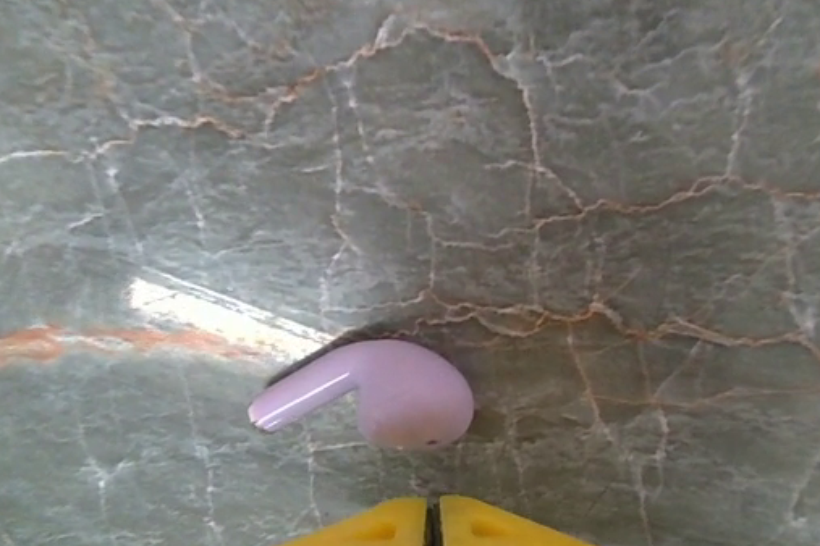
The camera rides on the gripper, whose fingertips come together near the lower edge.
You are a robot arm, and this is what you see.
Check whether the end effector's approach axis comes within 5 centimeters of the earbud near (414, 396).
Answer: Yes
